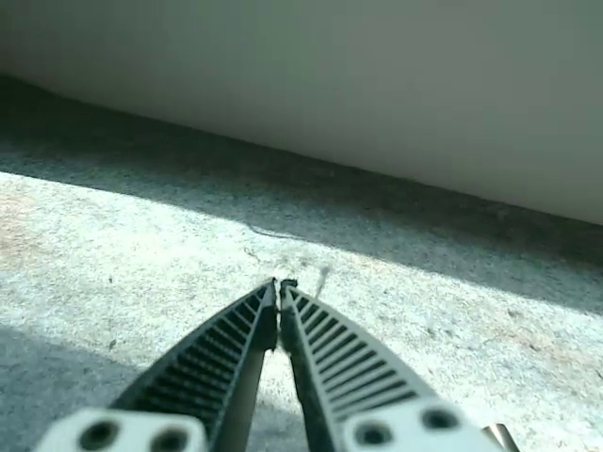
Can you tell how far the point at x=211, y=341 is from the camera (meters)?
0.102m.
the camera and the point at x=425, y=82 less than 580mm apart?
Yes.
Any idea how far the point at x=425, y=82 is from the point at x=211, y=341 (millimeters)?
375mm.
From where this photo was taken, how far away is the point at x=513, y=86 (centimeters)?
39.3cm.
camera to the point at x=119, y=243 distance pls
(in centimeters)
31.1cm.
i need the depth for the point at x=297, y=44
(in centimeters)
41.3cm.
